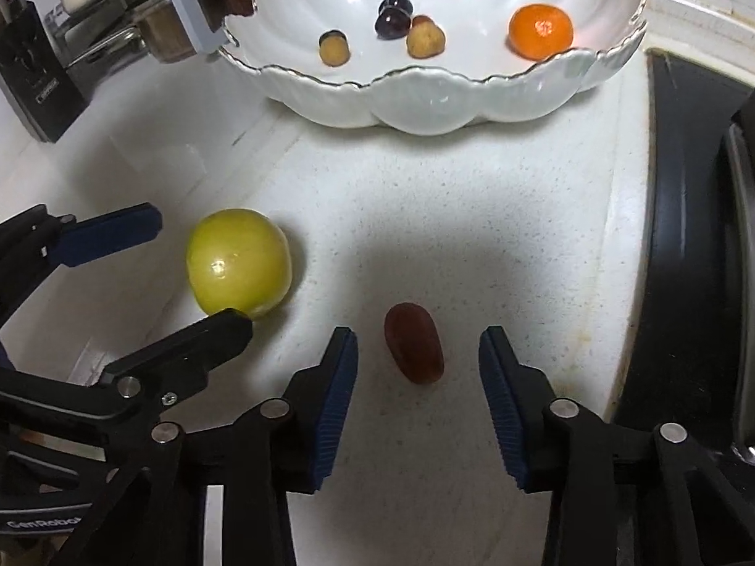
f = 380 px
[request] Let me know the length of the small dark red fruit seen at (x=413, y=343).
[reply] approx. 3.2 cm
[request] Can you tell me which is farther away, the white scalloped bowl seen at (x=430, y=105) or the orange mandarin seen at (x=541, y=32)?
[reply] the orange mandarin
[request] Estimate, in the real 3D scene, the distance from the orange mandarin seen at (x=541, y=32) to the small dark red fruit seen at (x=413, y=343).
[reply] approx. 20.6 cm
